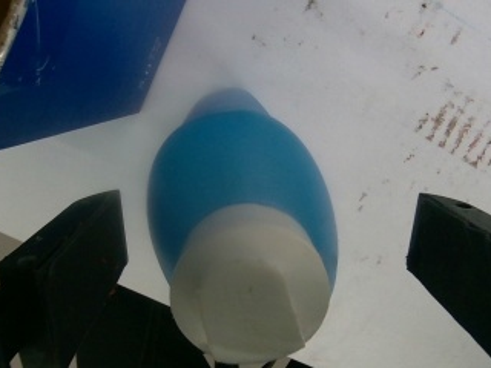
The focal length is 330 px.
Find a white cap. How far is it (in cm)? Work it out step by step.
Location: (250, 285)
Opposite edges: (176, 321), (315, 251)
Size in pixels = √((315 − 176)² + (321 − 251)²) = 156 px
Actual size ≈ 2.8 cm
Distance from the camera = focal length × actual size ÷ size in pixels = 330 × 2.8 ÷ 156 = 5.9 cm
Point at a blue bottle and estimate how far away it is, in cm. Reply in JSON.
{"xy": [243, 232], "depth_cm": 6.3}
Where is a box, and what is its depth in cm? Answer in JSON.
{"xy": [31, 69], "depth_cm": 8.9}
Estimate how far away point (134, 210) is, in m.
0.27
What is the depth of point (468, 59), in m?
0.23
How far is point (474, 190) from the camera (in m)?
0.26
